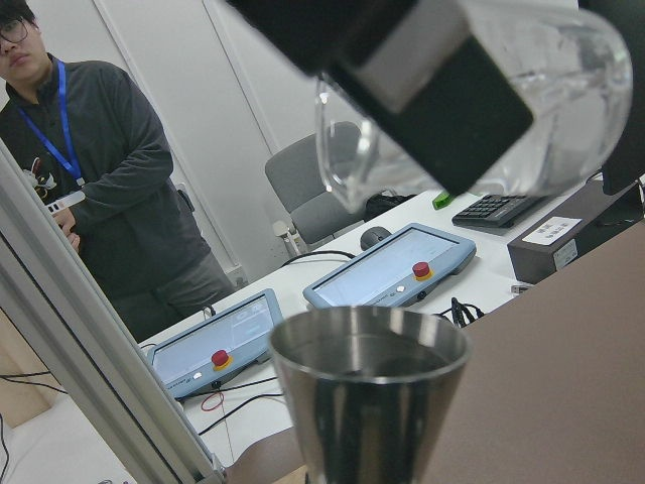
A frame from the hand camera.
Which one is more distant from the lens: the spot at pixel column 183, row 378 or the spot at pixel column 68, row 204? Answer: the spot at pixel column 68, row 204
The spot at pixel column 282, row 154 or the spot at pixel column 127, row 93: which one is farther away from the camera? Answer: the spot at pixel column 282, row 154
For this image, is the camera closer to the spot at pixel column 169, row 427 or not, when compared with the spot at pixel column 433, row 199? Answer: yes
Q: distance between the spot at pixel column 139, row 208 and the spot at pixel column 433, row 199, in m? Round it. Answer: roughly 0.8 meters
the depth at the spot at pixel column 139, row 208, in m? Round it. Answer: roughly 1.3 meters
